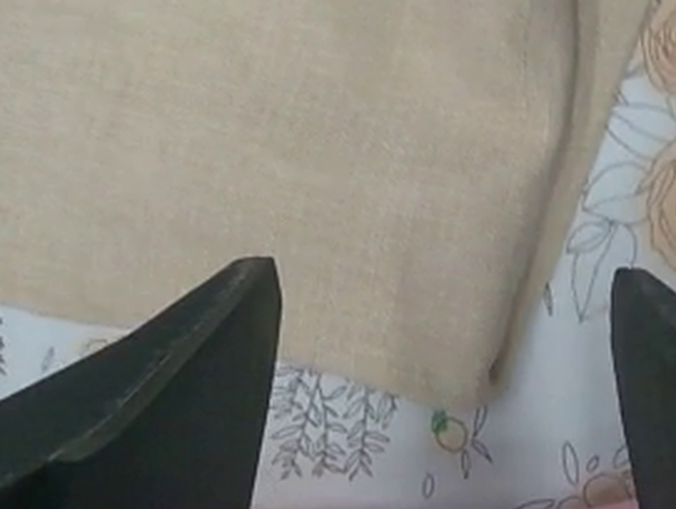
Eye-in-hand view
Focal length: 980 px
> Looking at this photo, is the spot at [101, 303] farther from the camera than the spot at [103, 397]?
yes
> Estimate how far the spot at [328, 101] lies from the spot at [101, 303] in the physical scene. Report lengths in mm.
79 mm
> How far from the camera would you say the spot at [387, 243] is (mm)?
246 mm
